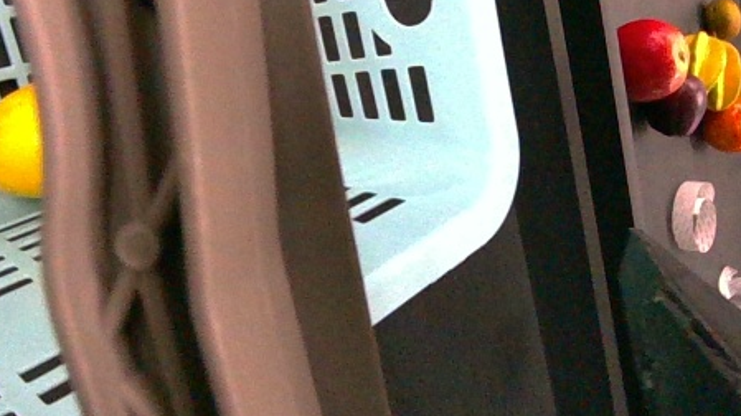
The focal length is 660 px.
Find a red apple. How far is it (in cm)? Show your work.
Pixel: (656, 55)
Edges: (649, 18), (662, 97)
Apparent span = sqrt((662 - 649)^2 + (97 - 18)^2) = 80 px
Real span: about 9.5 cm
Depth = focal length * real span / apparent span = 660 * 9.5 / 80 = 78.4 cm
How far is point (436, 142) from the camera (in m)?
0.301
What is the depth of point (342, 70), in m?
0.311
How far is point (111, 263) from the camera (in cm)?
7.4
